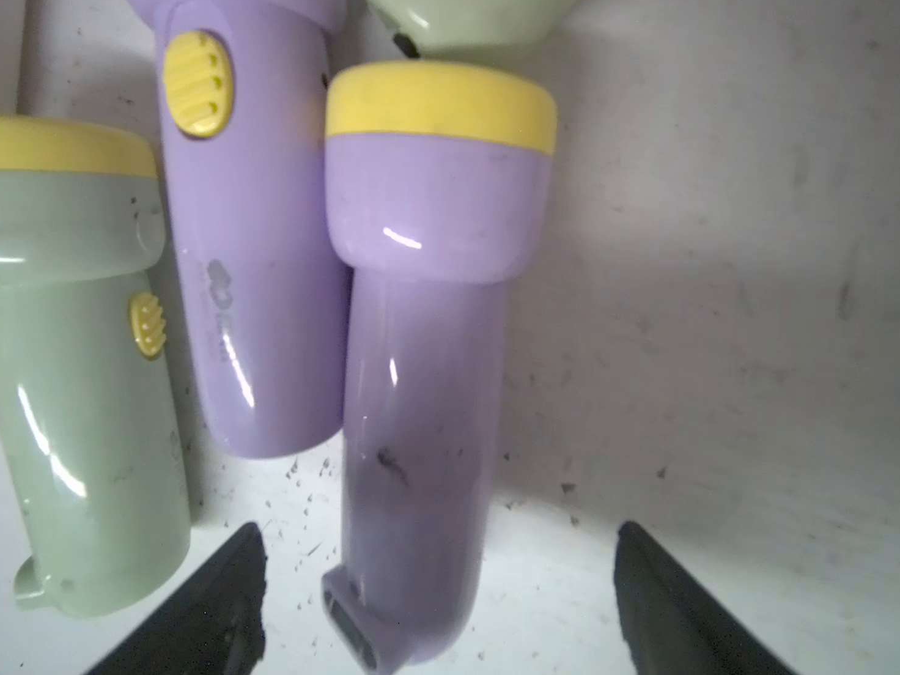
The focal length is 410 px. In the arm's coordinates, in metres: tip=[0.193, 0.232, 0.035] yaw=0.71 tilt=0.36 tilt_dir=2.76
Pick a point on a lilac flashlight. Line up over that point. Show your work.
Lilac flashlight: pixel (423, 392)
Going straight down, the gripper lands at: (443, 544)
Error right in the image ≈ -0.003 m
Error up in the image ≈ 0.036 m
Image right, in the arm's axes = (cos(yaw), sin(yaw)) = (cos(0.71), sin(0.71)) = (0.758, 0.652)
Image up, in the arm's axes = (-sin(yaw), cos(yaw)) = (-0.652, 0.758)
Move = error right · image right + error up · image up = -0.003 · (0.758, 0.652) + 0.036 · (-0.652, 0.758) = (-0.026, 0.025) m
Goal = tip + move = (0.193, 0.232) + (-0.026, 0.025) = (0.167, 0.257) m
Distance to move = √((-0.026)² + 0.025²) = 0.036 m
Lined up before the move (within 0.02 m)? 0.036 ≥ 0.02, so no
